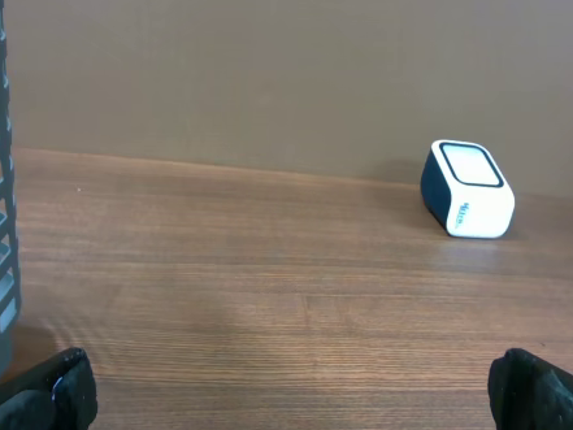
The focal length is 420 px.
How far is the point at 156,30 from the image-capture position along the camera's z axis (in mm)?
532

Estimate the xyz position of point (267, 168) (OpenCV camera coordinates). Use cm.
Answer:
(-2.8, -7.0, 63.4)

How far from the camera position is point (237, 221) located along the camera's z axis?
0.492 metres

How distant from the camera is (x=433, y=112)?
604 mm

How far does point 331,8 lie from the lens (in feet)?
1.735

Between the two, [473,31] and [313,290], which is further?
[473,31]

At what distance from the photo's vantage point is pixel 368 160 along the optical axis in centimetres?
63.8

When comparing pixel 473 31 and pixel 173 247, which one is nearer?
pixel 173 247

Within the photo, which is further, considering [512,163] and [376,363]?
[512,163]

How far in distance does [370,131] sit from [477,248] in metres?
0.224

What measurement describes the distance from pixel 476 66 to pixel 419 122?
104 millimetres

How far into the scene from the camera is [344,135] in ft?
2.021

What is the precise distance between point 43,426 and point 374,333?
31.2 centimetres

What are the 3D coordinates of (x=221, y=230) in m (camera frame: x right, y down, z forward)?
(-0.071, 0.017, 0.471)

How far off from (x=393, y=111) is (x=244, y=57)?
219 mm

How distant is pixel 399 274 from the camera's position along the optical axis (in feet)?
1.443

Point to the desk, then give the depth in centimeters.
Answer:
(272, 299), 38.0 centimeters

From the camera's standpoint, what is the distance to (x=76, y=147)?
23.76 inches
